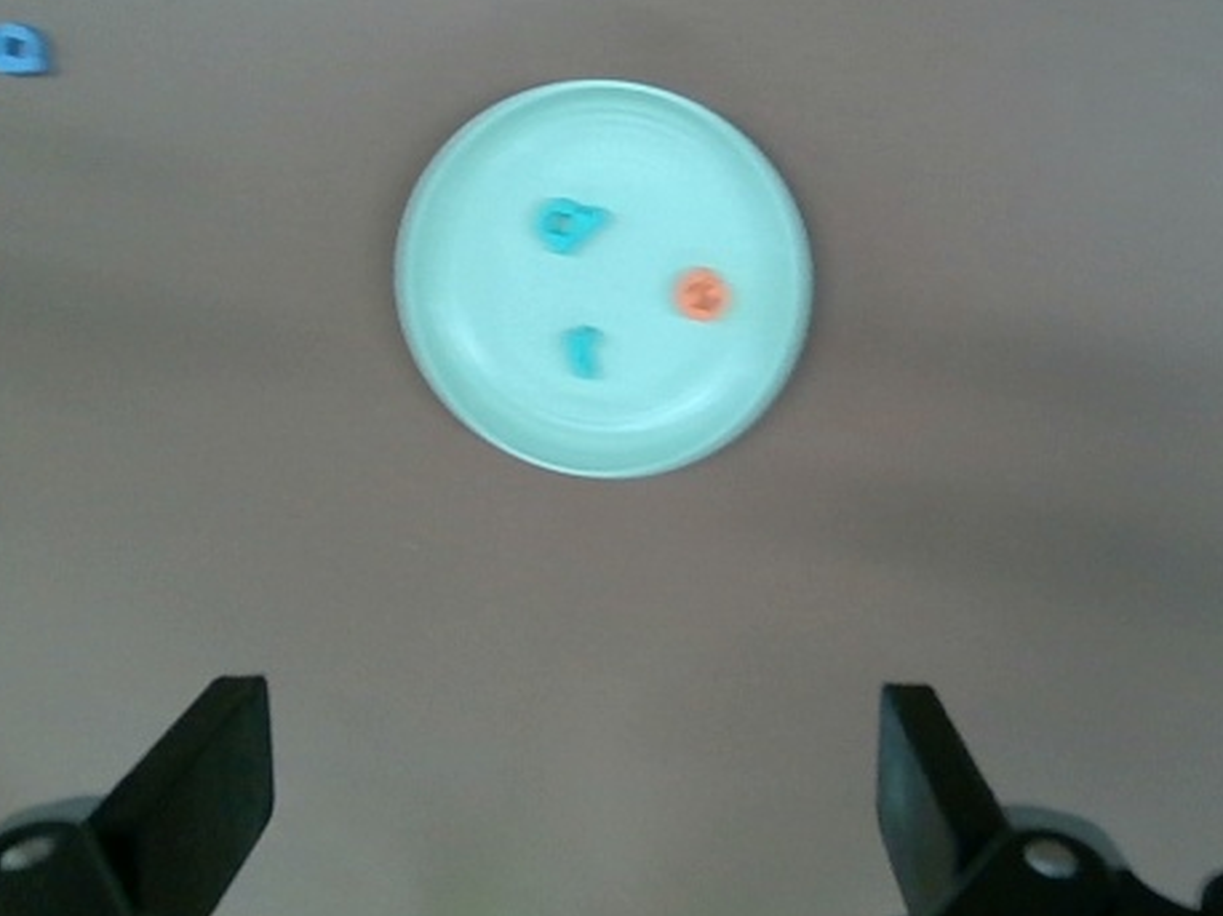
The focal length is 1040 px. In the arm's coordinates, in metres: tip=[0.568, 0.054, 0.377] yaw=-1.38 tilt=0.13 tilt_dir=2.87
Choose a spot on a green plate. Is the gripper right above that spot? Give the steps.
Green plate: at (607, 265)
Going straight down, the gripper lands at: (665, 282)
Error right in the image ≈ -0.029 m
Error up in the image ≈ 0.009 m
Image right, in the arm's axes = (cos(yaw), sin(yaw)) = (cos(-1.38), sin(-1.38)) = (0.190, -0.982)
Image up, in the arm's axes = (-sin(yaw), cos(yaw)) = (0.982, 0.190)
Move = error right × image right + error up × image up = -0.029 × (0.190, -0.982) + 0.009 × (0.982, 0.190) = (0.003, 0.030) m
New position = tip + move = (0.568, 0.054) + (0.003, 0.030) = (0.571, 0.084) m
Distance to move = √(0.003² + 0.030²) = 0.030 m
Lined up (within 0.02 m)? 0.030 ≥ 0.02, so no
